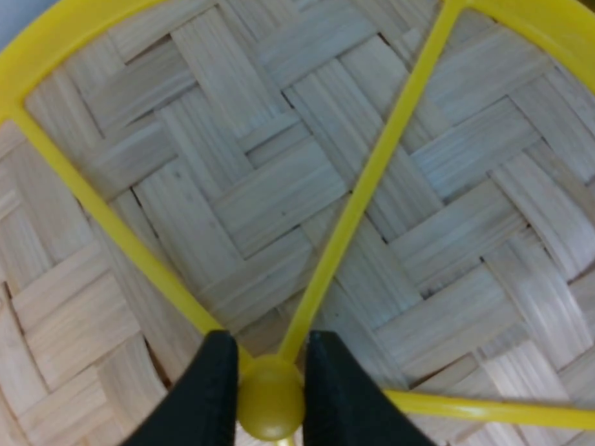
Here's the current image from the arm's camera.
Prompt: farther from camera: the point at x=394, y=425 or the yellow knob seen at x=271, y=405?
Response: Out of the point at x=394, y=425 and the yellow knob seen at x=271, y=405, the one further from the camera is the yellow knob seen at x=271, y=405.

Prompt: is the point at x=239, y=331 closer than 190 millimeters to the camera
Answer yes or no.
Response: Yes.

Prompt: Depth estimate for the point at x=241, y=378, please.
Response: From the lens, the point at x=241, y=378 is about 11.4 centimeters away.

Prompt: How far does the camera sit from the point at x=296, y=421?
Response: Seen from the camera, the point at x=296, y=421 lies at a depth of 11.0 centimeters.

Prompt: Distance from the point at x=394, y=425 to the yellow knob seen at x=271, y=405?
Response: The segment joining the yellow knob seen at x=271, y=405 and the point at x=394, y=425 has a length of 3.2 centimeters.

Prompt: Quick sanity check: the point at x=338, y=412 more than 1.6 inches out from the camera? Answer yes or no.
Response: Yes.

